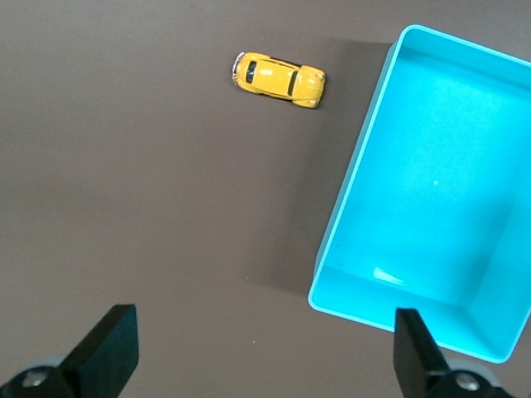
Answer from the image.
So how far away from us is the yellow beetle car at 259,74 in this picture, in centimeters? ~50.9 cm
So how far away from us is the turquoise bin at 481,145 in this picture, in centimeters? ~54.9 cm
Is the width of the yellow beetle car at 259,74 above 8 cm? no
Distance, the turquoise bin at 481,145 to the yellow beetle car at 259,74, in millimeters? ~290 mm
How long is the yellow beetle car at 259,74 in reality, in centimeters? ~11.1 cm
